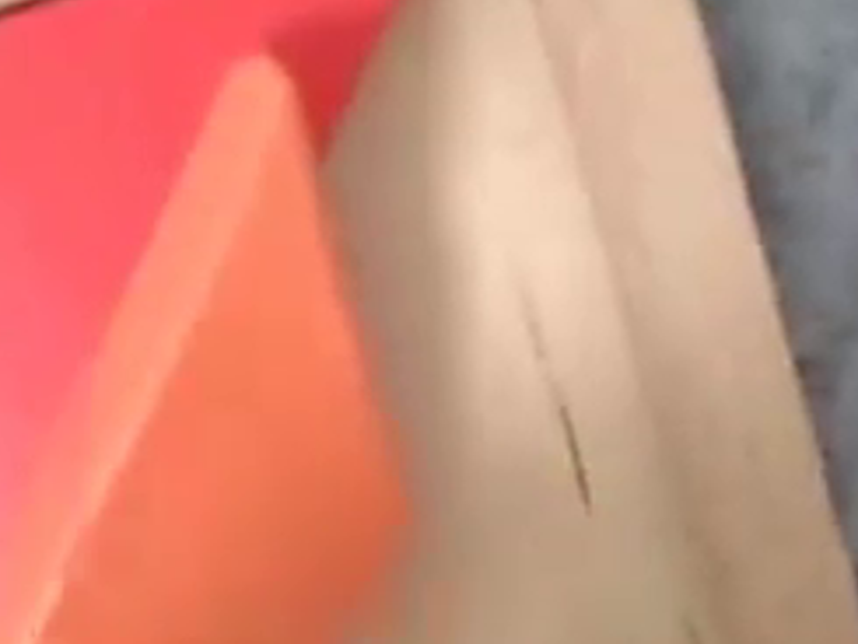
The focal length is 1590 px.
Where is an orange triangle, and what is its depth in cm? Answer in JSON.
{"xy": [197, 558], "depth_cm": 11.8}
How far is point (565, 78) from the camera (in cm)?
11.6
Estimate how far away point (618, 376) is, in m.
0.12
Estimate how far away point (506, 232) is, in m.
0.12
